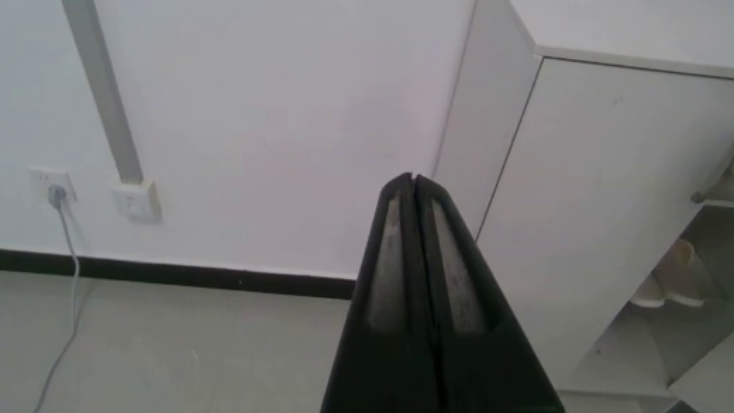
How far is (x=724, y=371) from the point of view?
2.405 feet

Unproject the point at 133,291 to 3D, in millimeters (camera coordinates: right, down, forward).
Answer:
(-508, 184, 1011)

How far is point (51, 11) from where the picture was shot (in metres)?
0.653

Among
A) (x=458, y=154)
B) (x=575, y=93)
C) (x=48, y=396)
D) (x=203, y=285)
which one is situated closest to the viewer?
(x=575, y=93)

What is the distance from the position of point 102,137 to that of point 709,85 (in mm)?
845

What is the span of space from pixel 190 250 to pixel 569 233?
74.3 cm

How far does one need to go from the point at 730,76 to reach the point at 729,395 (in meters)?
0.619

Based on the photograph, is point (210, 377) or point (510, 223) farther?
point (210, 377)

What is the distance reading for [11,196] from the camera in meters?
0.885

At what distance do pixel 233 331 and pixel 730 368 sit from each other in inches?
35.33

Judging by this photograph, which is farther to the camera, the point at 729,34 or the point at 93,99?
the point at 93,99

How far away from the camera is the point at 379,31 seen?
65.9cm

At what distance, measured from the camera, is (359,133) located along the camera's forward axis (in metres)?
0.767

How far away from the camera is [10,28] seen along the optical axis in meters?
0.674

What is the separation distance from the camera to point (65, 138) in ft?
2.601

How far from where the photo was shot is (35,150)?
811 millimetres

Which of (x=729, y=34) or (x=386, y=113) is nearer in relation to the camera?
(x=729, y=34)

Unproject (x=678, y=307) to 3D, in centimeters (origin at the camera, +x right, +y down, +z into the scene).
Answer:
(57.7, 18.8, 83.8)

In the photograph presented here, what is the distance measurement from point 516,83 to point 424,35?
0.854 ft

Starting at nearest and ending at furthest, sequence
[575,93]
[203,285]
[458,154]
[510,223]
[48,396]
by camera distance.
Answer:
[575,93]
[510,223]
[458,154]
[48,396]
[203,285]

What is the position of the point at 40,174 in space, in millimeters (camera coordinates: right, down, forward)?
(-591, -58, 844)

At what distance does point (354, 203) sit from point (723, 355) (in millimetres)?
660

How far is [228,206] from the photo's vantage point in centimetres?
88.2
